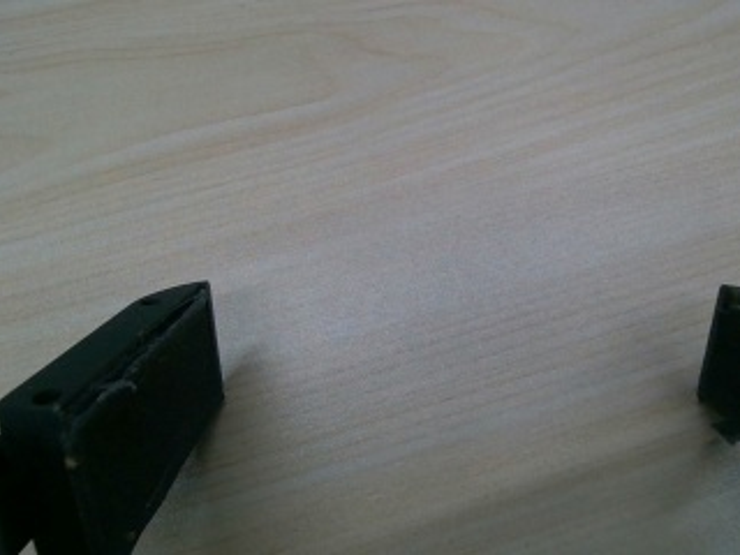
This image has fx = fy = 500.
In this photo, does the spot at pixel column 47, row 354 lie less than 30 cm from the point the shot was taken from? yes
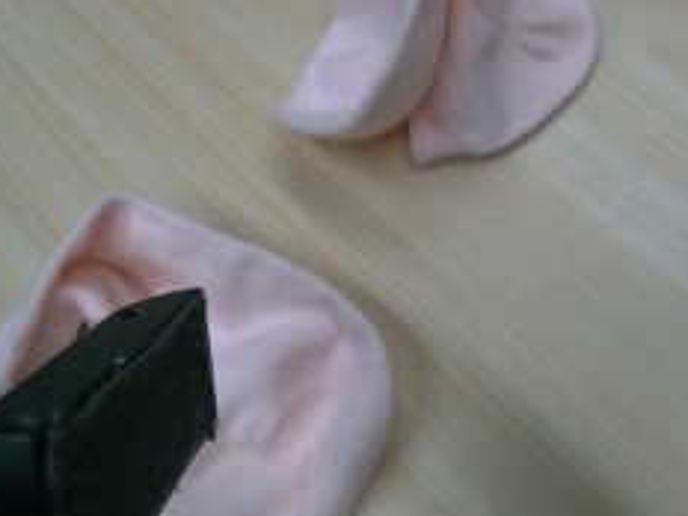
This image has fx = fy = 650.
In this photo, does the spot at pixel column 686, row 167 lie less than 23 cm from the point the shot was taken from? yes
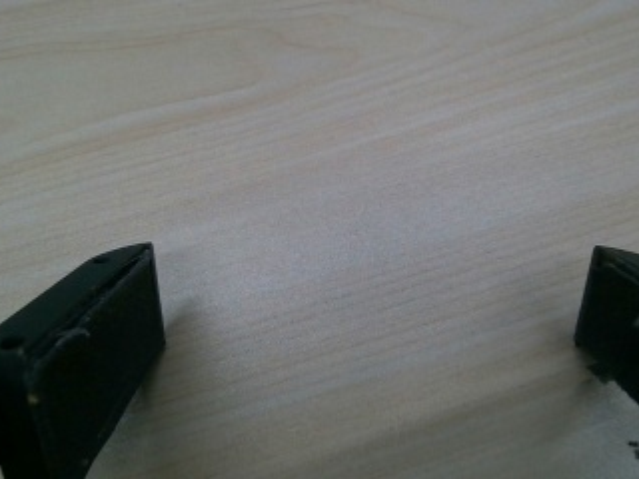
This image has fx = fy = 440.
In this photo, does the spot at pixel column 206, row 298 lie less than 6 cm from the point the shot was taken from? no
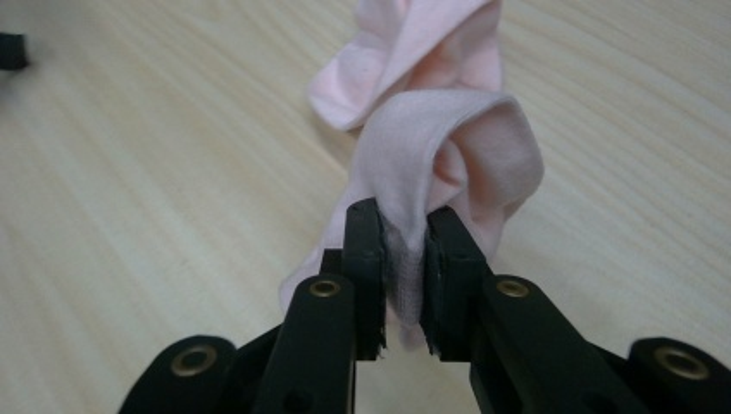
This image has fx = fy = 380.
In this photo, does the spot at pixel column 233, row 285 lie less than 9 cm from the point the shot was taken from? no
